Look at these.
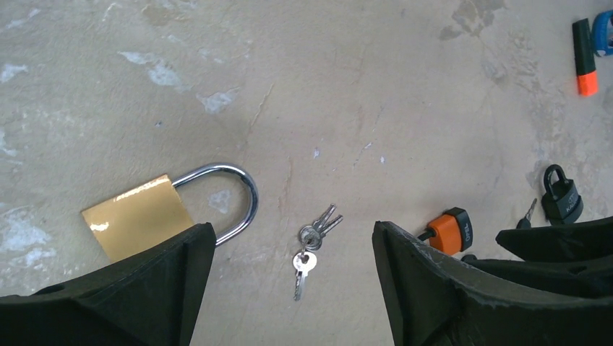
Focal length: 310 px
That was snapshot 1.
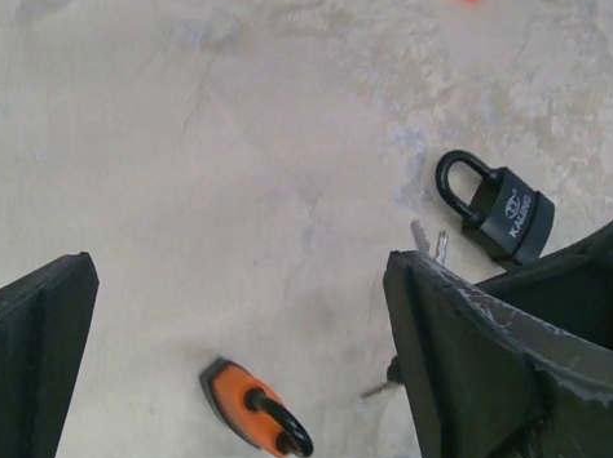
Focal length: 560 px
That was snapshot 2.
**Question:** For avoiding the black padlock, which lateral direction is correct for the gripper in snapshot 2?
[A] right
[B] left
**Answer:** [B] left

